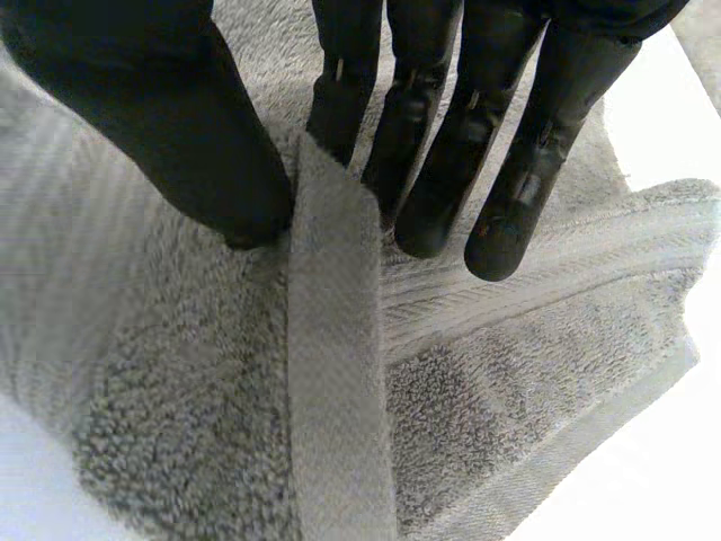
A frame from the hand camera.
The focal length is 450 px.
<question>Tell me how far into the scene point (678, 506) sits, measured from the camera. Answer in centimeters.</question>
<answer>21.3</answer>
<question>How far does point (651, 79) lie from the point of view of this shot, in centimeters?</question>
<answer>39.3</answer>
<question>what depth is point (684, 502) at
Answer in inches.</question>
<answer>8.5</answer>
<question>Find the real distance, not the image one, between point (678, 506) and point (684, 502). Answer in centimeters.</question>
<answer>0.6</answer>
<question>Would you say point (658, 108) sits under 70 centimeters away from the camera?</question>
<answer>Yes</answer>
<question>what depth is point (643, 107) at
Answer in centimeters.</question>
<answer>36.3</answer>
